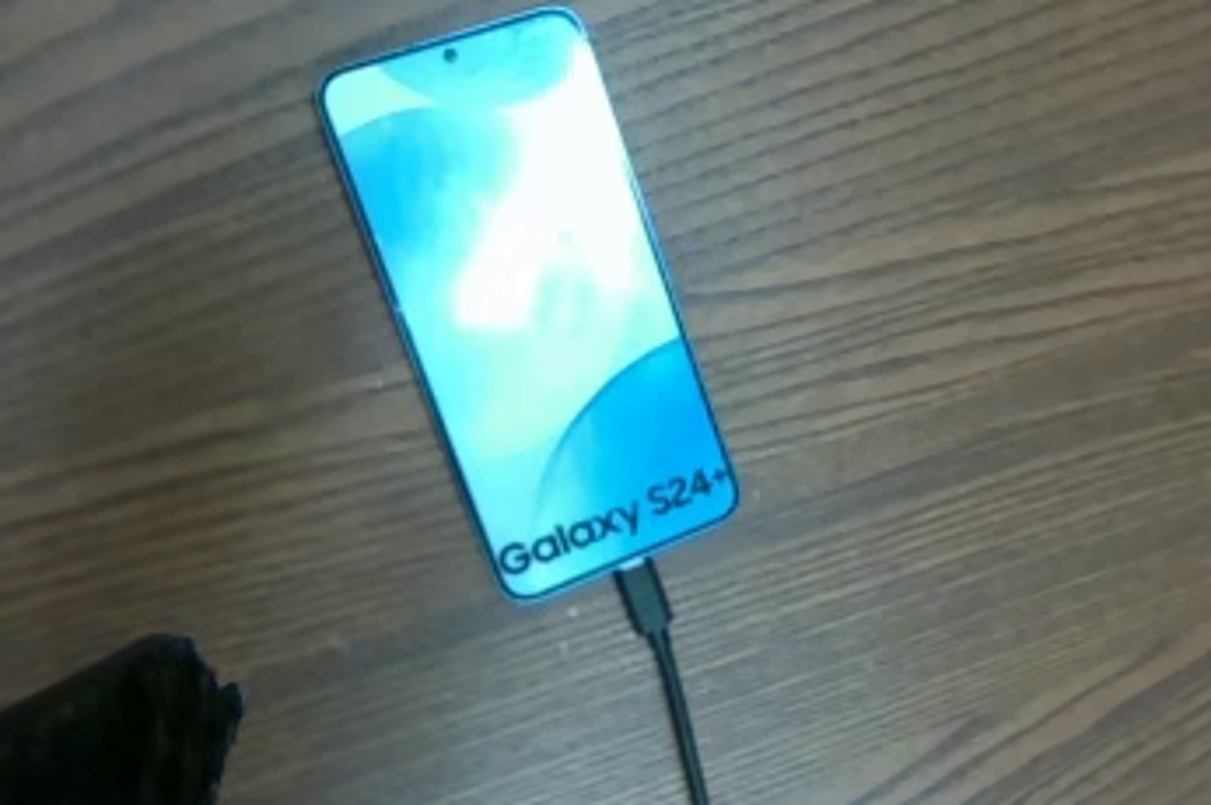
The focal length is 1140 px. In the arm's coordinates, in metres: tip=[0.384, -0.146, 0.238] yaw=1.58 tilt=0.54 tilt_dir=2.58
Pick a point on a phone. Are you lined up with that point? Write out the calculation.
Phone: pixel (470, 120)
Where the gripper would land: (508, 405)
Error right in the picture ~ -0.011 m
Error up in the picture ~ 0.079 m
Picture right, in the arm's axes = (cos(yaw), sin(yaw)) = (cos(1.58), sin(1.58)) = (-0.009, 1.000)
Picture up, in the arm's axes = (-sin(yaw), cos(yaw)) = (-1.000, -0.009)
Move = error right * picture right + error up * picture up = -0.011 * (-0.009, 1.000) + 0.079 * (-1.000, -0.009) = (-0.079, -0.012) m
Goal = tip + move = (0.384, -0.146) + (-0.079, -0.012) = (0.305, -0.158) m
Length of the move = sqrt((-0.079)**2 + (-0.012)**2) = 0.080 m
Lined up (within 0.02 m)? 0.080 >= 0.02, so no
